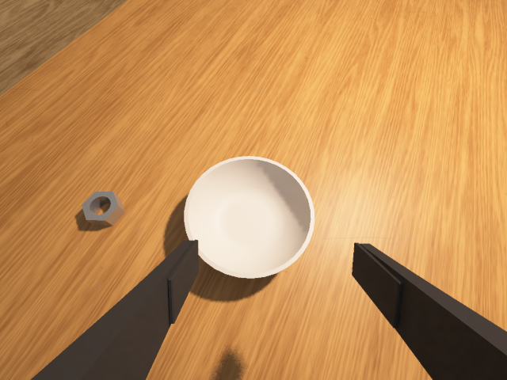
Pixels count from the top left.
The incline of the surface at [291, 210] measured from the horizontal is 47°.
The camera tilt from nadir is 27°.
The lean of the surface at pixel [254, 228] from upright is 90°.
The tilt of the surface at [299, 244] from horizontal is 63°.
